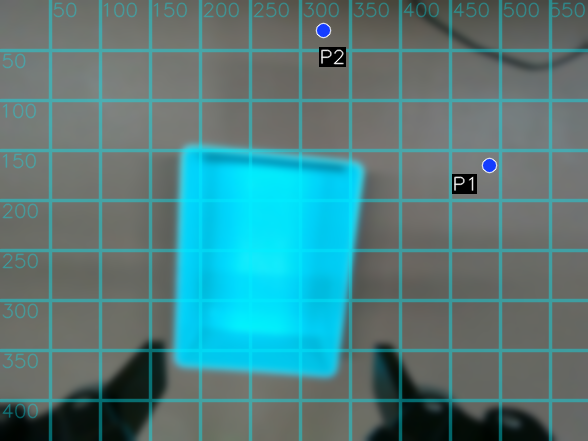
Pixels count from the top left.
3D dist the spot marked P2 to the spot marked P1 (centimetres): 33.8
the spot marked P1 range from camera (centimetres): 57.3
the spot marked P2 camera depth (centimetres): 52.8
